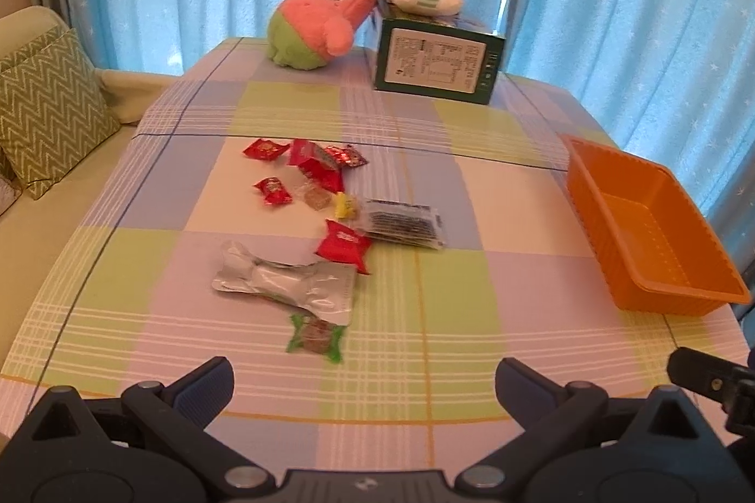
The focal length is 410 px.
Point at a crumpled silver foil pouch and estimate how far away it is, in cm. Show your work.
Position in the image: (286, 283)
Edge pixels: (219, 267), (352, 297)
Size in pixels = sqrt((352 - 219)**2 + (297 - 267)**2) = 136 px
Real size ~ 11.1 cm
Distance = focal length * real size / size in pixels = 410 * 11.1 / 136 = 33.5 cm
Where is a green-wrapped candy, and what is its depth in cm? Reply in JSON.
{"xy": [316, 338], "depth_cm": 29.0}
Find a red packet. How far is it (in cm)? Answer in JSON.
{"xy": [343, 245], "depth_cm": 34.0}
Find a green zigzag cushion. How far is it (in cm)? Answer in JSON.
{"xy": [39, 109], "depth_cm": 76.5}
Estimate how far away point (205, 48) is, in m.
1.022
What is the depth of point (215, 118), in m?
0.505
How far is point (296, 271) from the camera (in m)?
0.318
